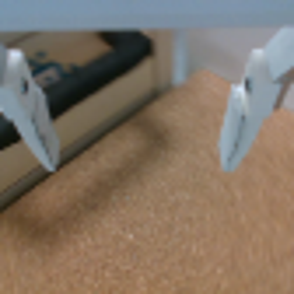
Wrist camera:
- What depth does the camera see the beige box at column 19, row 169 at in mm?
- 460 mm
